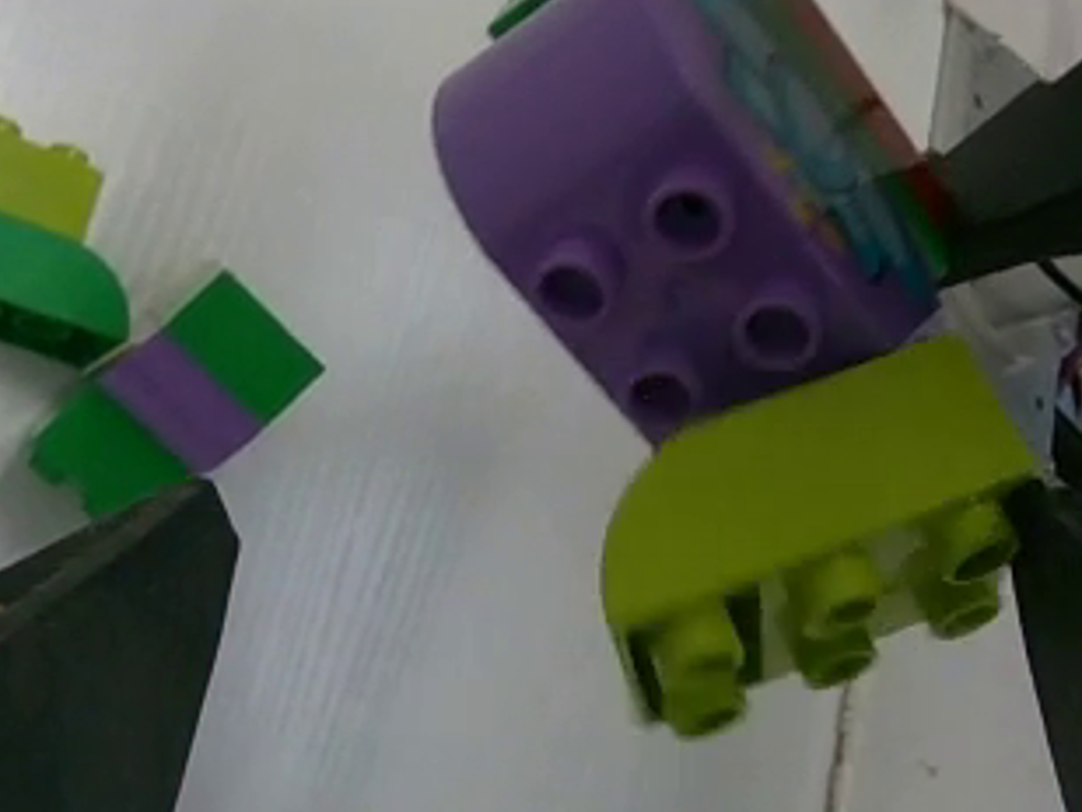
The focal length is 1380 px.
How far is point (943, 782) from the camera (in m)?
0.50
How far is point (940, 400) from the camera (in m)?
0.15
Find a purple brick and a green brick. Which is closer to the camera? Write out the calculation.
Purple brick: pixel (656, 183), depth ≈ 14.5 cm
Green brick: pixel (222, 323), depth ≈ 30.1 cm
Depths: 14.5 < 30.1
Closer to the camera: purple brick
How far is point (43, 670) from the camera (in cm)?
10.7
